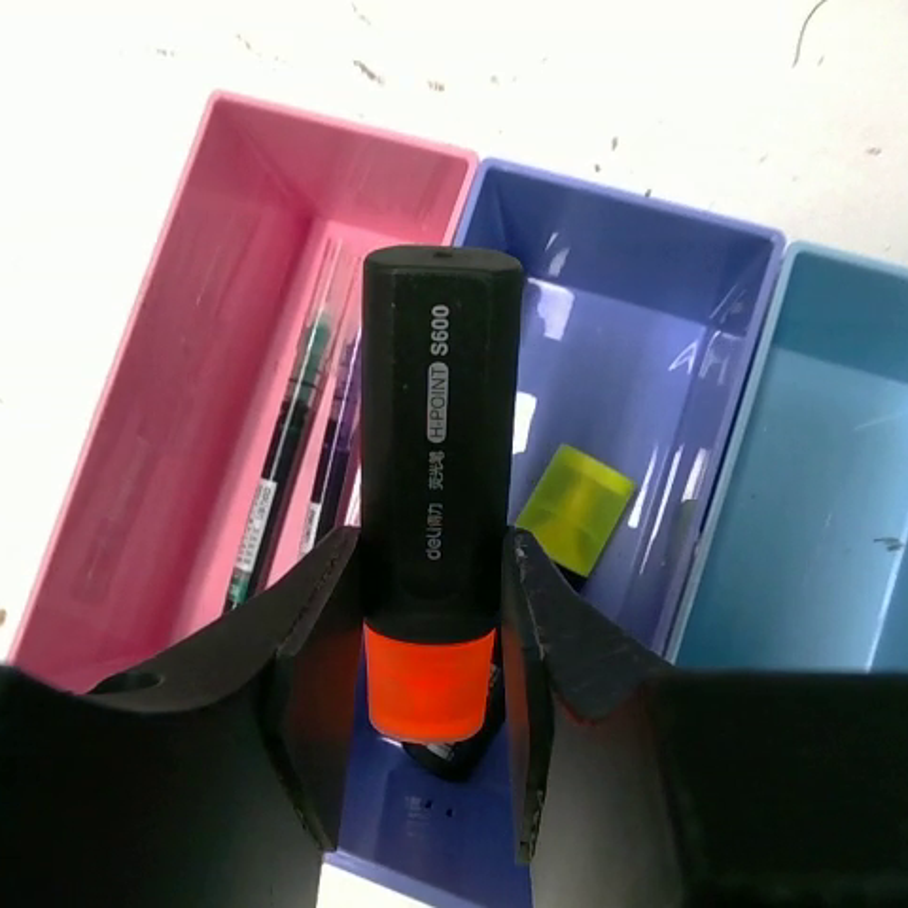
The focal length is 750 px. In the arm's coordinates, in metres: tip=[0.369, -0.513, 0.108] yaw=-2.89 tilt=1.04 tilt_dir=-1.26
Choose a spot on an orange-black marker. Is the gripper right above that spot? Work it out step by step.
Orange-black marker: pixel (434, 473)
Spot straight below the gripper: (433, 544)
Offset right in the picture ≈ 0.004 m
Offset up in the picture ≈ 0.010 m
Picture right, in the arm's axes = (cos(yaw), sin(yaw)) = (cos(-2.89), sin(-2.89)) = (-0.969, -0.249)
Picture up, in the arm's axes = (-sin(yaw), cos(yaw)) = (0.249, -0.969)
Move = offset right * picture right + offset up * picture up = 0.004 * (-0.969, -0.249) + 0.010 * (0.249, -0.969) = (-0.001, -0.011) m
New position = tip + move = (0.369, -0.513) + (-0.001, -0.011) = (0.368, -0.524) m
Length of the move = sqrt((-0.001)^2 + (-0.011)^2) = 0.011 m
Lined up (within 0.02 m)? 0.011 < 0.02, so yes
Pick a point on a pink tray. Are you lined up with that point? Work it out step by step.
Pink tray: pixel (192, 415)
Spot straight below the gripper: (433, 544)
Offset right in the picture ≈ -0.083 m
Offset up in the picture ≈ 0.041 m
Picture right, in the arm's axes = (cos(yaw), sin(yaw)) = (cos(-2.89), sin(-2.89)) = (-0.969, -0.249)
Picture up, in the arm's axes = (-sin(yaw), cos(yaw)) = (0.249, -0.969)
Move = offset right * picture right + offset up * picture up = -0.083 * (-0.969, -0.249) + 0.041 * (0.249, -0.969) = (0.091, -0.019) m
New position = tip + move = (0.369, -0.513) + (0.091, -0.019) = (0.460, -0.532) m
Length of the move = sqrt(0.091^2 + (-0.019)^2) = 0.093 m
Lined up (within 0.02 m)? 0.093 >= 0.02, so no
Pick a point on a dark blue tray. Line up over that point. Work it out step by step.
Dark blue tray: pixel (663, 324)
Spot straight below the gripper: (433, 544)
Offset right in the picture ≈ 0.061 m
Offset up in the picture ≈ 0.073 m
Picture right, in the arm's axes = (cos(yaw), sin(yaw)) = (cos(-2.89), sin(-2.89)) = (-0.969, -0.249)
Picture up, in the arm's axes = (-sin(yaw), cos(yaw)) = (0.249, -0.969)
Move = offset right * picture right + offset up * picture up = 0.061 * (-0.969, -0.249) + 0.073 * (0.249, -0.969) = (-0.041, -0.086) m
New position = tip + move = (0.369, -0.513) + (-0.041, -0.086) = (0.328, -0.599) m
Length of the move = sqrt((-0.041)^2 + (-0.086)^2) = 0.095 m
Already lined up (within 0.02 m)? 0.095 >= 0.02, so no
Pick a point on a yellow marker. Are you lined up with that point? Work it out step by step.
Yellow marker: pixel (574, 502)
Spot straight below the gripper: (433, 544)
Offset right in the picture ≈ 0.031 m
Offset up in the picture ≈ 0.015 m
Picture right, in the arm's axes = (cos(yaw), sin(yaw)) = (cos(-2.89), sin(-2.89)) = (-0.969, -0.249)
Picture up, in the arm's axes = (-sin(yaw), cos(yaw)) = (0.249, -0.969)
Move = offset right * picture right + offset up * picture up = 0.031 * (-0.969, -0.249) + 0.015 * (0.249, -0.969) = (-0.026, -0.022) m
New position = tip + move = (0.369, -0.513) + (-0.026, -0.022) = (0.343, -0.535) m
Length of the move = sqrt((-0.026)^2 + (-0.022)^2) = 0.034 m
Lined up (within 0.02 m)? 0.034 >= 0.02, so no
